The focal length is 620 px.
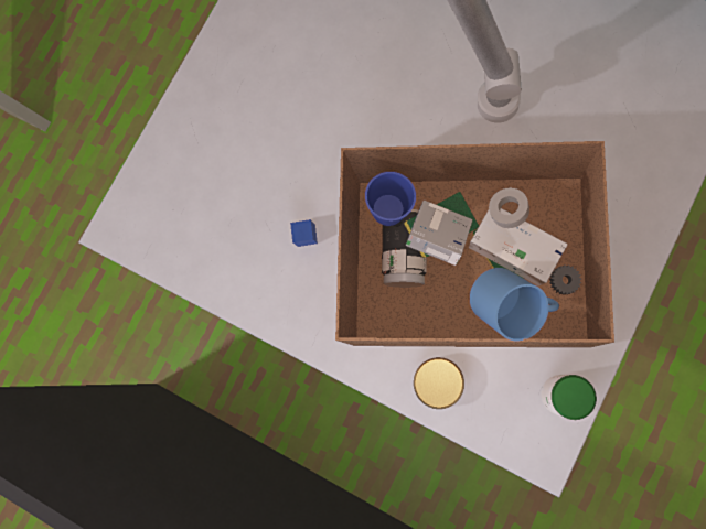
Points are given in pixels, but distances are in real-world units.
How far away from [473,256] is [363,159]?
258 mm

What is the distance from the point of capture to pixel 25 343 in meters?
1.905

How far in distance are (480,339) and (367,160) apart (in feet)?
1.136

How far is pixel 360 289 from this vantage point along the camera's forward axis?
3.609 feet

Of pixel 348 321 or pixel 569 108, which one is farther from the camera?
pixel 569 108

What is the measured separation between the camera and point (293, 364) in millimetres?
1758

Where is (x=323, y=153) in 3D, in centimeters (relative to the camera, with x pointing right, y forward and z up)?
(-5.4, 116.0, 20.6)

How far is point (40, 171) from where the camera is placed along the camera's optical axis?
6.566 feet

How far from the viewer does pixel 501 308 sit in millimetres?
943

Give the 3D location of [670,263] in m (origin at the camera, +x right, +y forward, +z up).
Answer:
(0.859, 1.633, 0.001)

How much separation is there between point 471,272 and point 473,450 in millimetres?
299

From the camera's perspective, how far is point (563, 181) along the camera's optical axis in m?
1.073

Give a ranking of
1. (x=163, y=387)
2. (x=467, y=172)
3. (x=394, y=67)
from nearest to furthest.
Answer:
1. (x=467, y=172)
2. (x=394, y=67)
3. (x=163, y=387)

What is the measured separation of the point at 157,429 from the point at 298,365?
0.451 meters

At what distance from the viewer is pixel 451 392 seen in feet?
3.316

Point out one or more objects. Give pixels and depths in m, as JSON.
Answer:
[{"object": "mug", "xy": [515, 308], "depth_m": 0.944}, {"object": "cup", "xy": [389, 197], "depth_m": 1.017}, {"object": "box", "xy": [519, 248], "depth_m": 0.959}, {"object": "block", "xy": [303, 233], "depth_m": 1.100}]

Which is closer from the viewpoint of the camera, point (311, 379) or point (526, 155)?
point (526, 155)

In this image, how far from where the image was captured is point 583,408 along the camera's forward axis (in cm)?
89.1
